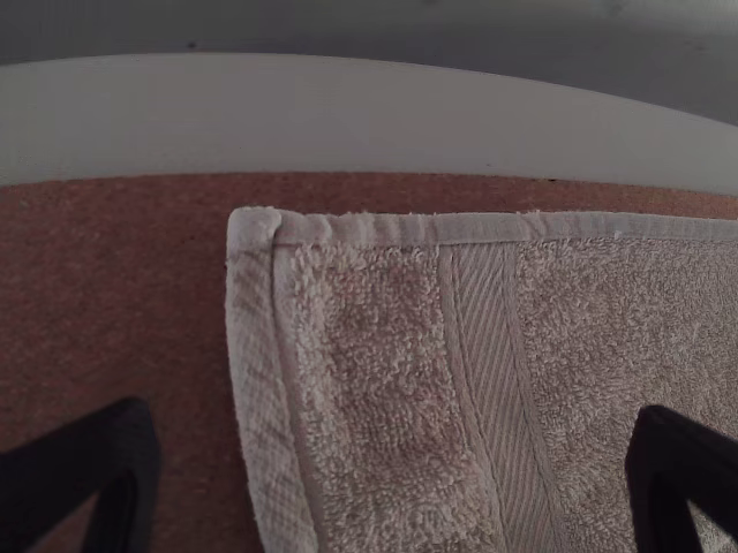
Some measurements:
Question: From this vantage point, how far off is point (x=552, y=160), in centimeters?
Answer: 23.1 centimeters

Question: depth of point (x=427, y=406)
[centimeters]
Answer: 16.9 centimeters

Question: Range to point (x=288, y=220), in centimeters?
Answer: 17.1 centimeters

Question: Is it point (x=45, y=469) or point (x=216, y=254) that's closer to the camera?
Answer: point (x=45, y=469)

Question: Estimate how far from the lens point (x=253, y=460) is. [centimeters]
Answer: 14.3 centimeters

